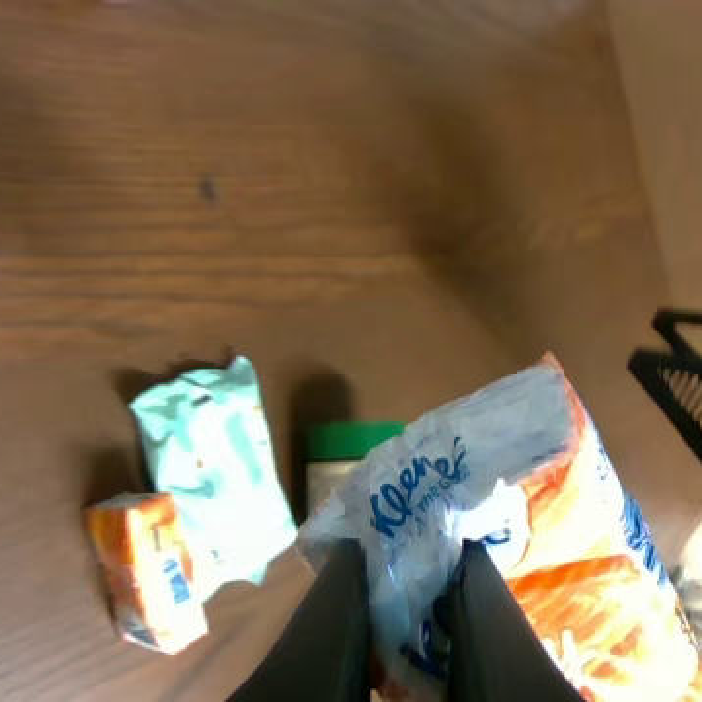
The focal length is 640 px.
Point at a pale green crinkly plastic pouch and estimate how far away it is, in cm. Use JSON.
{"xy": [199, 412], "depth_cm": 35.8}
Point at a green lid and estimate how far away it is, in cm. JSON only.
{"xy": [338, 439], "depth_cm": 40.1}
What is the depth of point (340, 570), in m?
0.08
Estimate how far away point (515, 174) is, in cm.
68.8
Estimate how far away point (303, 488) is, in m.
0.43
